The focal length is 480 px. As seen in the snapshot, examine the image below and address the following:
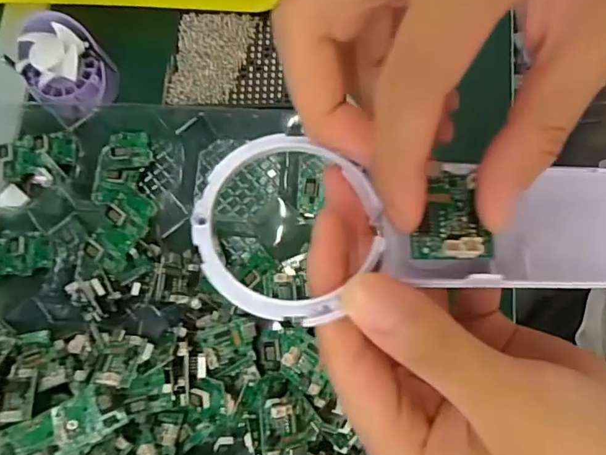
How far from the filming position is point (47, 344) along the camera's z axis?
0.326 meters

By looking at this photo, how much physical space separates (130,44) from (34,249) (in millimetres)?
182

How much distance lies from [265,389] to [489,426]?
0.613 ft

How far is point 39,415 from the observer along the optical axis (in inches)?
11.83

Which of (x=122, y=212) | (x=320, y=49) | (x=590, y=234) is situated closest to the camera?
(x=320, y=49)

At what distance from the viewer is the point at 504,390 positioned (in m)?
0.134

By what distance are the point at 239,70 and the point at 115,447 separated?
0.275 metres

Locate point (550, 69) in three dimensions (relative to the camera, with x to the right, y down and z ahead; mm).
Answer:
(72, -46, 134)

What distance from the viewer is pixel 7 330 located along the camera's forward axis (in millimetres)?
331

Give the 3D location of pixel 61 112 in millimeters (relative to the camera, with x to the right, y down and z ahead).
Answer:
(-183, -88, 392)

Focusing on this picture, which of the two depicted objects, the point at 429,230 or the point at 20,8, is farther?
the point at 20,8

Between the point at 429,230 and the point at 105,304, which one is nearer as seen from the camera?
the point at 429,230

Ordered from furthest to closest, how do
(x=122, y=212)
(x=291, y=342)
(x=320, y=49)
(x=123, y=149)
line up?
(x=123, y=149)
(x=122, y=212)
(x=291, y=342)
(x=320, y=49)

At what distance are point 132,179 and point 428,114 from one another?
1.000 feet

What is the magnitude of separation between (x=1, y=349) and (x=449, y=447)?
0.290 metres

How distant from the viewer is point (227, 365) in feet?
0.985

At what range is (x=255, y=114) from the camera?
1.164ft

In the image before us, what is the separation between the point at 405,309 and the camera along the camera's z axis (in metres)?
0.135

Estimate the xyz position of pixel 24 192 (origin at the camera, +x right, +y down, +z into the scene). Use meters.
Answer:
(-0.215, -0.027, 0.400)

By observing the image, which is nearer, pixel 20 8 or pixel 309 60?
pixel 309 60

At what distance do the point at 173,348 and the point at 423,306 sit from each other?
195mm

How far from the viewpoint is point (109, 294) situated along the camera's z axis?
1.139ft

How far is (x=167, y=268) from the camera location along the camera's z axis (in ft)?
1.100
